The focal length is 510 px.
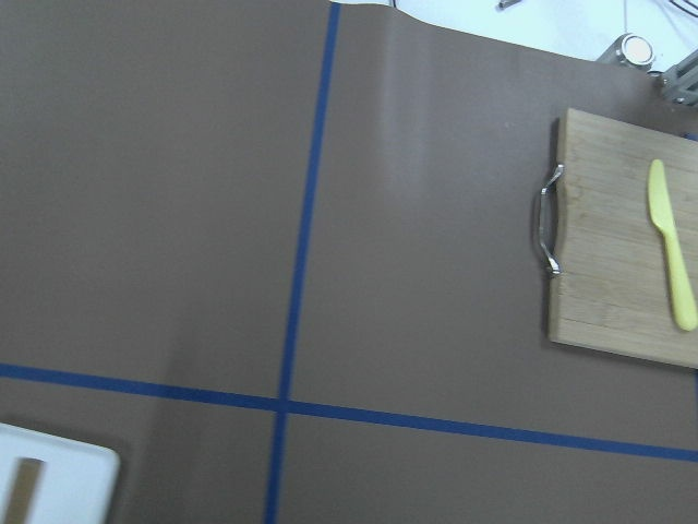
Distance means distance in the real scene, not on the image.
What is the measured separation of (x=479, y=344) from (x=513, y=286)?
0.217 ft

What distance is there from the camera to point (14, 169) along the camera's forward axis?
434 mm

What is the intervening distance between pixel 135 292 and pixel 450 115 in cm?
34.2

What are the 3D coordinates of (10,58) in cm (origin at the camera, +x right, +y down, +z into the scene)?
(-30.6, -18.6, 45.4)

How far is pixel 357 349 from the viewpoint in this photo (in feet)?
1.463

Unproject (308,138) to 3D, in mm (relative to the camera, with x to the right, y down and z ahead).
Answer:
(-39, -121, 483)

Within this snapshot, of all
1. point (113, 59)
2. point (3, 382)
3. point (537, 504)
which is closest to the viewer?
point (3, 382)

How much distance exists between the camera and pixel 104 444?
1.310 ft

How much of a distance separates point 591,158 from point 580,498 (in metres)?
0.322

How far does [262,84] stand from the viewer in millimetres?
487

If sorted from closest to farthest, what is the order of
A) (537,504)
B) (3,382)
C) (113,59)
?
1. (3,382)
2. (537,504)
3. (113,59)

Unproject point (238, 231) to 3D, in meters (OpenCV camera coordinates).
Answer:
(-0.099, -0.029, 0.452)

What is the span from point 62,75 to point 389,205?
0.320 meters

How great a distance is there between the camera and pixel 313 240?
461 millimetres

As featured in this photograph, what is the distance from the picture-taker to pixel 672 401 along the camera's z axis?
482 millimetres

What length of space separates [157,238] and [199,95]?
0.142 m

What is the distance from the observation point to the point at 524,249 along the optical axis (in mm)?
492

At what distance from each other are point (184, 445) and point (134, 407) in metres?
0.051

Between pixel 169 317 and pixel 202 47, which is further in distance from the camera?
pixel 202 47

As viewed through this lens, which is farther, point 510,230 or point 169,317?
point 510,230

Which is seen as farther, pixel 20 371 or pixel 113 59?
pixel 113 59

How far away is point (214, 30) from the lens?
49.1cm

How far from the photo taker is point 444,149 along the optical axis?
503 mm
